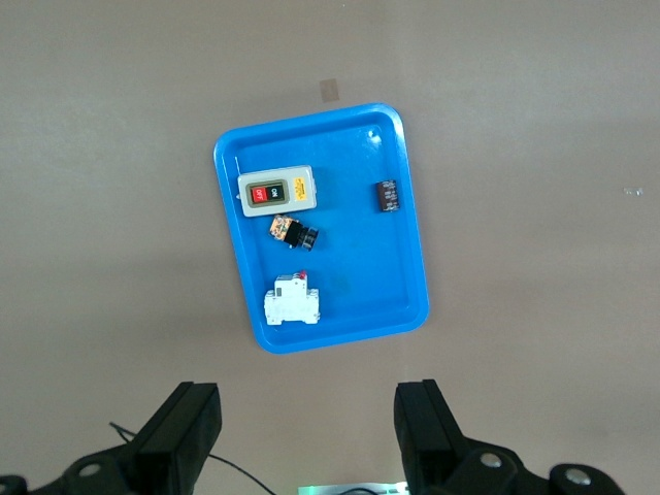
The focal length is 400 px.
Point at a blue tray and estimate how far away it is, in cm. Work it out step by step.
Position in the image: (363, 265)
Edge pixels: (303, 117), (344, 342)
Size in the image = √((344 - 303)² + (342 - 117)²) = 229 px
Actual size ≈ 33.0 cm
Distance from the camera = focal length × actual size / size in the image = 400 × 33.0 / 229 = 57.6 cm
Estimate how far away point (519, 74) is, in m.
0.560
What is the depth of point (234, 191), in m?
0.561
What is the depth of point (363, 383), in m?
0.647
